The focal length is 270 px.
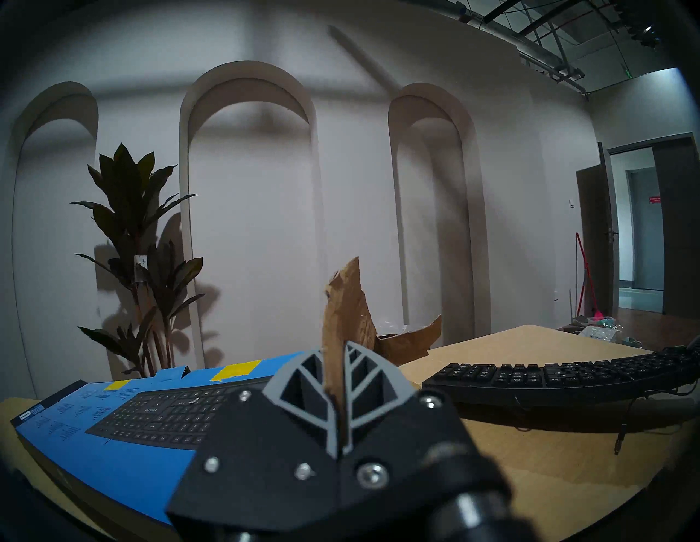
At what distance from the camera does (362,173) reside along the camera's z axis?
1.68m

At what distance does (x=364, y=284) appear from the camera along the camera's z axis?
5.565 feet

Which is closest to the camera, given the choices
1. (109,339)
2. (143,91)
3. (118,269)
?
(109,339)

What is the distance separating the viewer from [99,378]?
1.30 meters

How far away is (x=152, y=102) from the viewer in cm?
126.8

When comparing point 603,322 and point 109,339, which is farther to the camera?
point 603,322

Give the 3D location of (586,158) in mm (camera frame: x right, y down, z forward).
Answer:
(3122, -1429, 2850)

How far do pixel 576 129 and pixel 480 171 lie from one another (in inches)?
90.59

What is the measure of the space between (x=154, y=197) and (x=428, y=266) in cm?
185.9

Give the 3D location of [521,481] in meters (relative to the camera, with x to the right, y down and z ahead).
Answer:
(0.163, 0.197, 0.199)

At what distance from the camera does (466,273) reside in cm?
218.6

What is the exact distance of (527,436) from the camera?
0.26 m

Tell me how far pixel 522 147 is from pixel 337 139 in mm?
1721

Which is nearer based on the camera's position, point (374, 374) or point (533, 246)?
point (374, 374)

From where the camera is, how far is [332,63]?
1.60m

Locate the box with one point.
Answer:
[125,423]

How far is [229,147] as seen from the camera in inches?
62.50

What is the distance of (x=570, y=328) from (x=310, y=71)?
3284mm

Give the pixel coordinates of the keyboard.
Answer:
(560,377)
